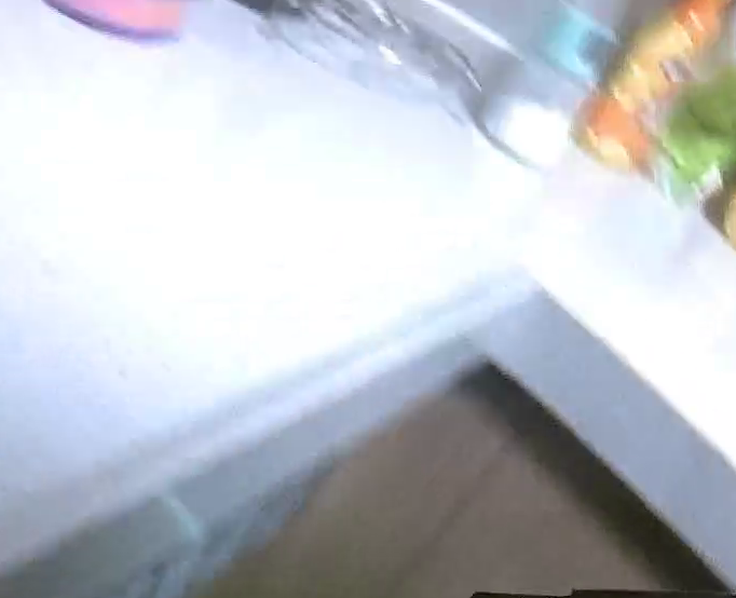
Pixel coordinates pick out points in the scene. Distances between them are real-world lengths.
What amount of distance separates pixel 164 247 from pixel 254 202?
0.067 meters

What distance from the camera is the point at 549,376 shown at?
1.374 feet

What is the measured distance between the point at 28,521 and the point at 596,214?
1.574 ft

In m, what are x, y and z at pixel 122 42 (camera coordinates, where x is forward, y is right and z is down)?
(0.444, -0.137, -0.156)

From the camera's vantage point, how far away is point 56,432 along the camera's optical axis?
0.663 feet

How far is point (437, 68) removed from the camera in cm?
61.8

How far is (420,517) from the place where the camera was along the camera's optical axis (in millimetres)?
505

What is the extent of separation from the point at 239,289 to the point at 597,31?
36.9 cm

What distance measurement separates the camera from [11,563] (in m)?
0.167

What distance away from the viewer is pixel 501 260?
16.62 inches

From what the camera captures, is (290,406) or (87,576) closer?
(87,576)

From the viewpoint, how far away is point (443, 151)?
51.8cm

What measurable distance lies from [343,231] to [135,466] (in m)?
0.183

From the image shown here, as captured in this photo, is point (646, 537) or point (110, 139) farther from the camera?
point (646, 537)

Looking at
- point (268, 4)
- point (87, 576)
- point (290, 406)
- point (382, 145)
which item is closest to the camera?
point (87, 576)

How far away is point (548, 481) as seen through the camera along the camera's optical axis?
1.475 ft

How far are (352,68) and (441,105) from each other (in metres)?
0.074

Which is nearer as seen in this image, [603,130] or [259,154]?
[259,154]

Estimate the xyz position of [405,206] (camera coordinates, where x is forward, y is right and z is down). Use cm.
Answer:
(42.0, 2.0, -4.8)

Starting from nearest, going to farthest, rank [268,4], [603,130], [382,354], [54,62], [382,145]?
[382,354] < [54,62] < [382,145] < [268,4] < [603,130]

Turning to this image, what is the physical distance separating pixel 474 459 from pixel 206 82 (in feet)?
0.882

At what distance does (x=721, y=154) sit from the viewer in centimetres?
71.9

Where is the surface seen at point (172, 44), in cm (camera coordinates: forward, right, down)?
(47.3, -11.5, -16.1)
